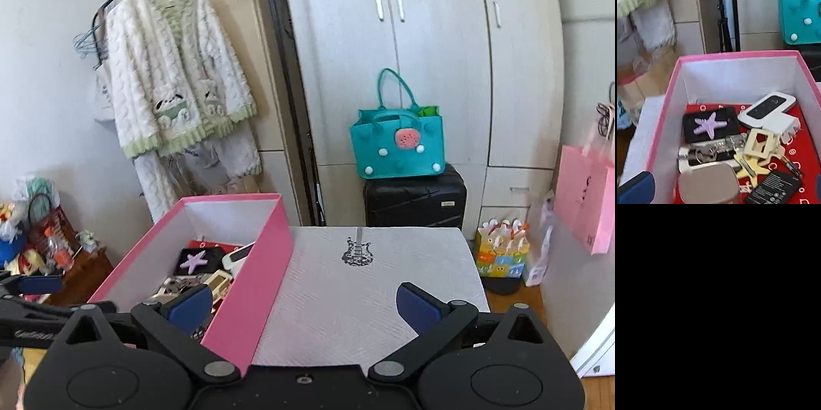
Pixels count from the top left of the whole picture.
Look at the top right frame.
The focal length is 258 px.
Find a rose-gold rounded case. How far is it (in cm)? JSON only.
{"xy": [709, 191], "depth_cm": 29.1}
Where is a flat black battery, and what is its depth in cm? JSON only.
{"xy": [773, 189], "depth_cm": 30.3}
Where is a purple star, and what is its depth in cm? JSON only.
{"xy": [711, 126], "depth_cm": 39.8}
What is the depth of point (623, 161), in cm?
121.3
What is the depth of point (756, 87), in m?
0.452
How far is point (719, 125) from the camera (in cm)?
40.0
